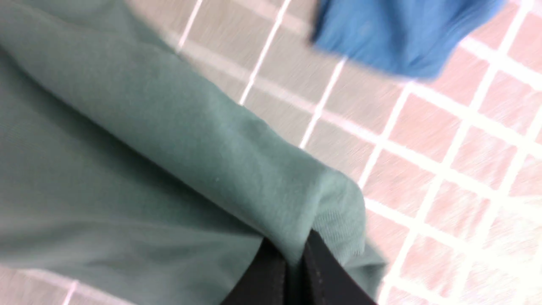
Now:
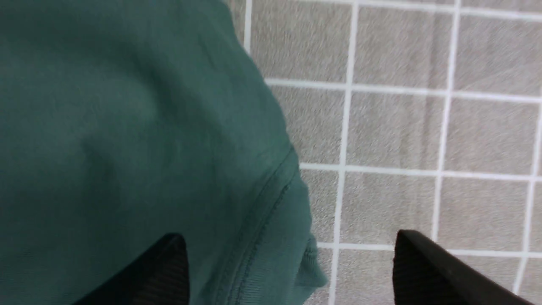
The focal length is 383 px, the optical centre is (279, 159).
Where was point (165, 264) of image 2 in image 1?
on the gripper
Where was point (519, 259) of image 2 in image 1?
out of view
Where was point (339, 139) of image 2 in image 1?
[425, 198]
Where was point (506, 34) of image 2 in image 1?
out of view
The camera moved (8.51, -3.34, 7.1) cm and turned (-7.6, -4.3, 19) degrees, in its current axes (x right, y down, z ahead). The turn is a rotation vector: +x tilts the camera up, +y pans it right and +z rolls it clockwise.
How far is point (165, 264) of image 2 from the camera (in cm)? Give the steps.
In image 1: it moves with the camera, so can't triangulate
Estimated depth ≈ 9.6 cm
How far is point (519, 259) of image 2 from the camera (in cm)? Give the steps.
In image 1: out of view, so can't triangulate
Estimated depth ≈ 19.1 cm
